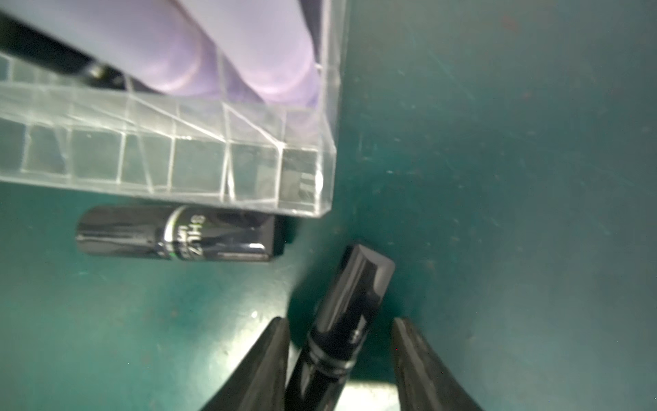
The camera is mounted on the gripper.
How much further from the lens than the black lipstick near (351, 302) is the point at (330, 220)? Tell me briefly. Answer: Roughly 0.021 m.
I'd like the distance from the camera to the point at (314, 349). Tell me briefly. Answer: Around 0.082 m.
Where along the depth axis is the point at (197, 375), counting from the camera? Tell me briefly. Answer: 0.104 m from the camera.
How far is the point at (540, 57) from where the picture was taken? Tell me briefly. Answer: Roughly 0.097 m from the viewpoint.
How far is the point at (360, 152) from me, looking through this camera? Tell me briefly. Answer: Approximately 0.101 m.
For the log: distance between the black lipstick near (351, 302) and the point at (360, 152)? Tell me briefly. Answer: Close to 0.057 m.
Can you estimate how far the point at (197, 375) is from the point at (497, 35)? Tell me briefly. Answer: Estimated: 0.192 m.
